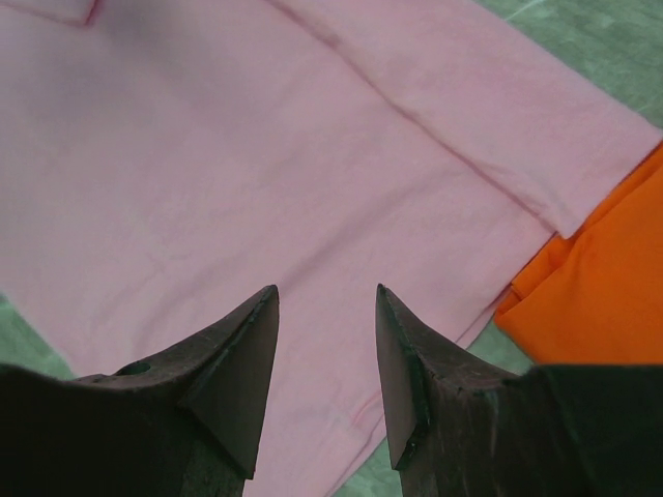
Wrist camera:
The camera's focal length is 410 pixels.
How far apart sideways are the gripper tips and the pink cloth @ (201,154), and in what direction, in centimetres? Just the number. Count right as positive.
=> -9.8
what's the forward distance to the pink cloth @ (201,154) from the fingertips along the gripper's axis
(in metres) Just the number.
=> 0.163
